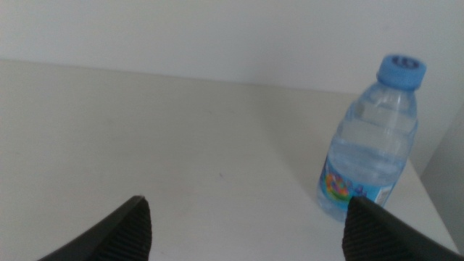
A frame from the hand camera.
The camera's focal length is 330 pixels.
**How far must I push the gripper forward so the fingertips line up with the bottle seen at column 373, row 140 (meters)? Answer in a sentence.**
The approach-axis offset between the TCP and the bottle seen at column 373, row 140 is 0.148 m.

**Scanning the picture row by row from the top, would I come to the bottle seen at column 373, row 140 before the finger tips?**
Yes.

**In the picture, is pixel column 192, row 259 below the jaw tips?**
Yes.

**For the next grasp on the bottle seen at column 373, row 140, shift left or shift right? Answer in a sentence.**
Relative to my fingers, the bottle seen at column 373, row 140 is on my right.

